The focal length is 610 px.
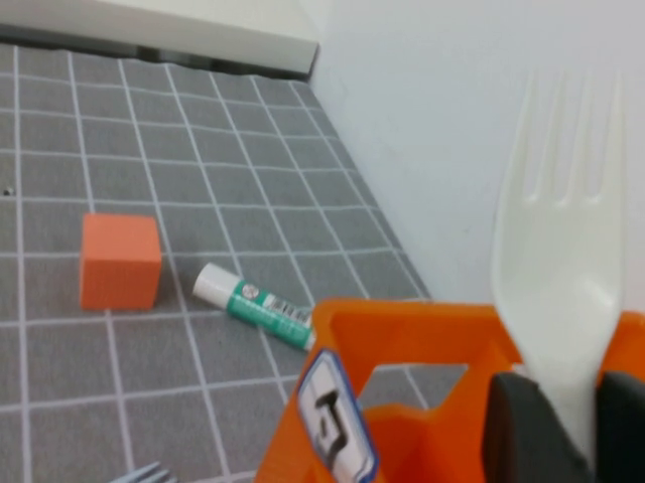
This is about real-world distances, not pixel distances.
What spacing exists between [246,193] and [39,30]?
24.7 cm

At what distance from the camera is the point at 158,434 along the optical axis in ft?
0.938

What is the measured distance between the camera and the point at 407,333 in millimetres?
202

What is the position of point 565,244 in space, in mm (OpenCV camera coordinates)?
(54, -2, 136)

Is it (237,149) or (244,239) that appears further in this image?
(237,149)

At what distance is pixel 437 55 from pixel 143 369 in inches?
11.84

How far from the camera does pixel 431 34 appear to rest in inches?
17.85

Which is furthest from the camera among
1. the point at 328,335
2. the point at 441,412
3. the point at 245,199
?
the point at 245,199

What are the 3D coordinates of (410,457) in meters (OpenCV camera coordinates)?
(0.041, 0.093, 0.281)

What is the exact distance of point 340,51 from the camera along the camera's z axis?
588mm

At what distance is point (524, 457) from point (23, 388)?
25.8cm

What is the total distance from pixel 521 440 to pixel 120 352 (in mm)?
260

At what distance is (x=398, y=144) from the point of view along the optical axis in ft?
1.614

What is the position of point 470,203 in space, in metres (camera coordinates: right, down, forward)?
(0.101, -0.034, 0.412)

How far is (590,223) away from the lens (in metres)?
0.137

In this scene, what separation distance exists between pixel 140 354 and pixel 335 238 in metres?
0.179

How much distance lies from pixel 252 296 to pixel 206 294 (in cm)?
2.7

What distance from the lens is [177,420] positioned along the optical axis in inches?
11.62

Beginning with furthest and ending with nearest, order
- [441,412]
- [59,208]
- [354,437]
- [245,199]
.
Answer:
1. [245,199]
2. [59,208]
3. [441,412]
4. [354,437]

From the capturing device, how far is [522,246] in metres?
0.136

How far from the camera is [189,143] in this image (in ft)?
1.584

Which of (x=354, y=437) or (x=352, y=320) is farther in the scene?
(x=352, y=320)

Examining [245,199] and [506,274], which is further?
[245,199]
